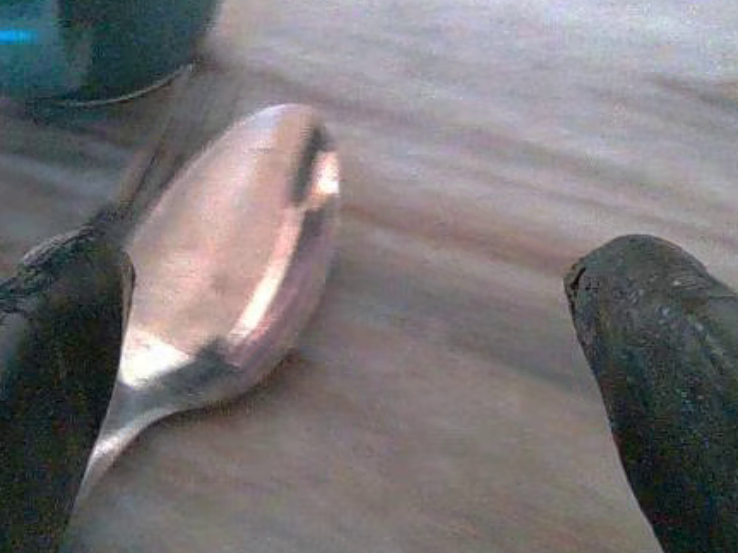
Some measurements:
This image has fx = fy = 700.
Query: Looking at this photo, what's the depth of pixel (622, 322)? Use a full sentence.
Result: From where the picture was taken, pixel (622, 322) is about 8.9 cm away.
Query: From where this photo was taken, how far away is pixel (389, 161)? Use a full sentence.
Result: From the viewpoint of this photo, pixel (389, 161) is 16.8 cm away.
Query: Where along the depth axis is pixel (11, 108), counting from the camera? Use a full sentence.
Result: Pixel (11, 108) has a depth from the camera of 17.3 cm.
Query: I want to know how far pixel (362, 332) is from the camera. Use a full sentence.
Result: From the lens, pixel (362, 332) is about 14.0 cm away.
